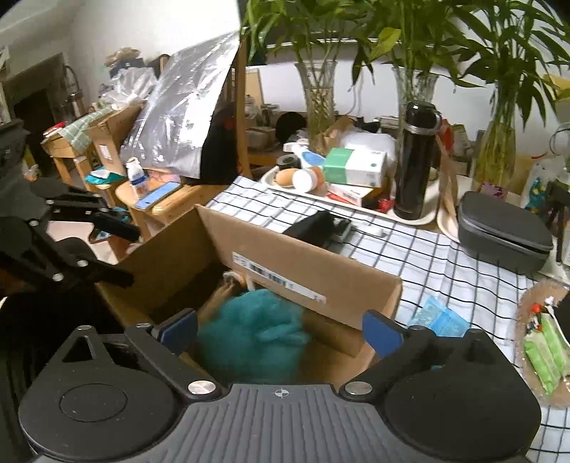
[request] How far away does point column 265, row 215 sit from the point where this was shot?
[reply] about 58.0 centimetres
[request] How far is the cardboard box @ column 303, row 263 from me, looking through this camera?
[reply] about 25.6 centimetres
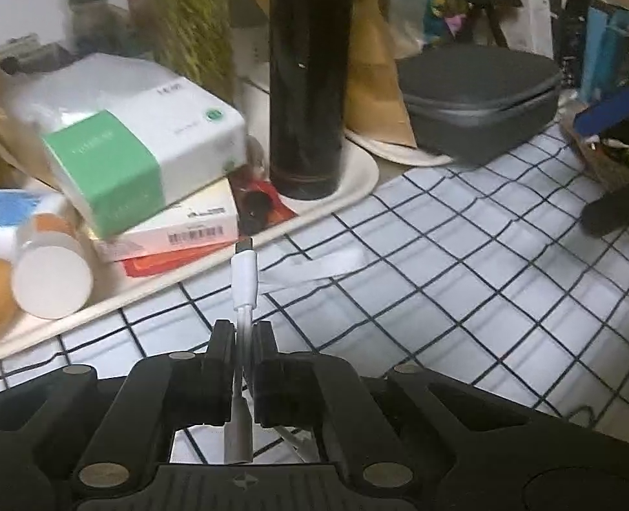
[request] How far away does the USB plug @ column 244, row 273 sit from the point where this was shot?
[reply] about 14.7 centimetres
[request] How far is the checked cloth @ column 475, row 283 from me, looking through this camera?
[reply] about 34.5 centimetres
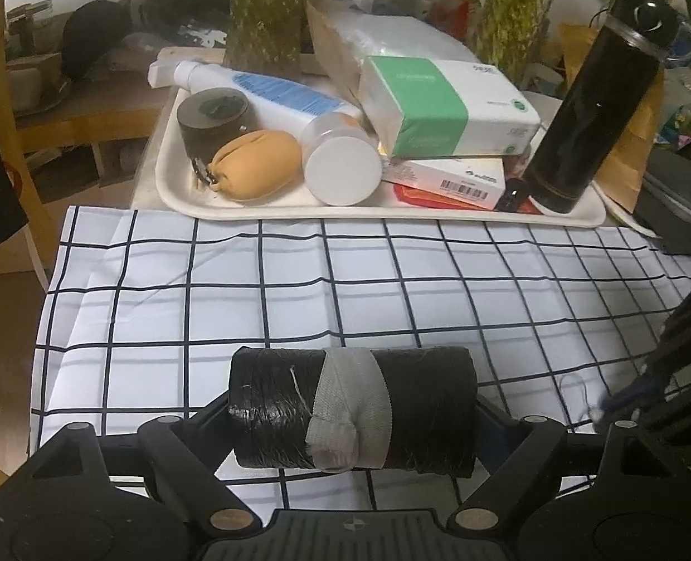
[request] How far away does the green-and-white box @ column 446, row 103 sit from the point where this was shot?
[reply] about 28.5 centimetres
[request] How far is the black bottle @ column 597, row 108 from me, looking through this camera?
[reply] about 28.9 centimetres
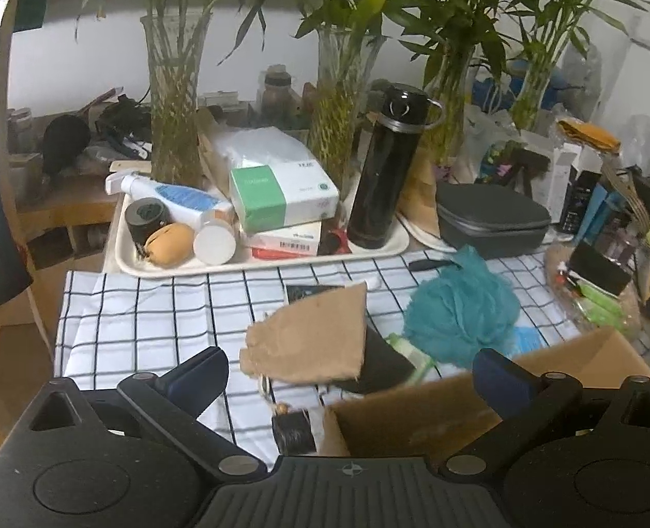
[request] How far away does the black flask @ column 386, row 166 sit from the point where this was shot?
[reply] about 49.3 centimetres
[request] How far is the small black spool @ column 293, row 427 from me, looking through this camera?
[reply] about 30.5 centimetres
